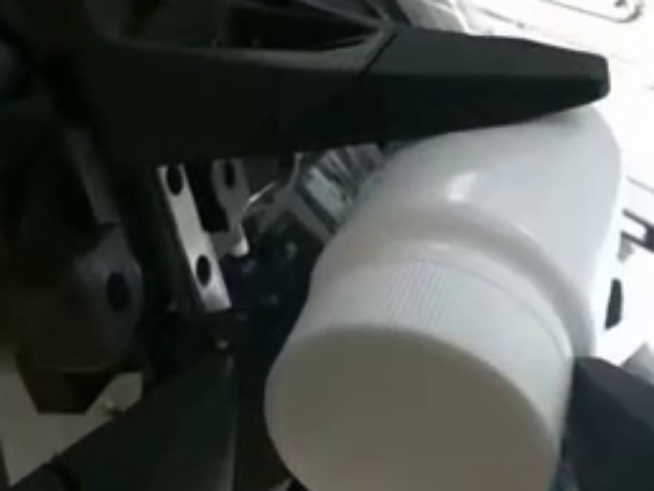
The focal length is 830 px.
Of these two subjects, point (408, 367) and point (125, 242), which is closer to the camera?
point (408, 367)

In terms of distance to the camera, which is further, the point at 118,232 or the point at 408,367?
the point at 118,232

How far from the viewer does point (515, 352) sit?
0.09 meters

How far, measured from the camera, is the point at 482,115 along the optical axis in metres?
0.12

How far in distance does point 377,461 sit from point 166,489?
3.5 centimetres

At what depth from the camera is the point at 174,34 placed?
0.13 m

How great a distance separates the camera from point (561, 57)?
123 mm

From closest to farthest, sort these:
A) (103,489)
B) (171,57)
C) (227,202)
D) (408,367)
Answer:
(103,489), (408,367), (171,57), (227,202)

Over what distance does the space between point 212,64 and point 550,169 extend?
4.9 cm

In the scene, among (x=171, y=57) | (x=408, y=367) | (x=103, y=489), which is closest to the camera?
(x=103, y=489)

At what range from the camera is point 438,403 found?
0.09 metres

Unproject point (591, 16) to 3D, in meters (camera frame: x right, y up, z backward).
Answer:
(1.102, 0.952, -3.448)

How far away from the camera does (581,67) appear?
0.399 feet

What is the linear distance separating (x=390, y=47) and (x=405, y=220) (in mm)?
32

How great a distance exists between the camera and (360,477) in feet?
0.34

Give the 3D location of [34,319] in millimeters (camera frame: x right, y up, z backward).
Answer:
(-50, -13, -142)

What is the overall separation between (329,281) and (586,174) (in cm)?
4.2

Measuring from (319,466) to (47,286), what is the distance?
0.06m

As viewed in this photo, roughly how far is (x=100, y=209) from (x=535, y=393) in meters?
0.08

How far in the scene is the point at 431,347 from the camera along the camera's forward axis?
91 mm

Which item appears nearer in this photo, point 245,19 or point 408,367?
point 408,367

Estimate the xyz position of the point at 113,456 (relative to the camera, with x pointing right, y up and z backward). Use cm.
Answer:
(-2.0, -1.9, -7.6)

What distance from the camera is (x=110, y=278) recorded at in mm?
143
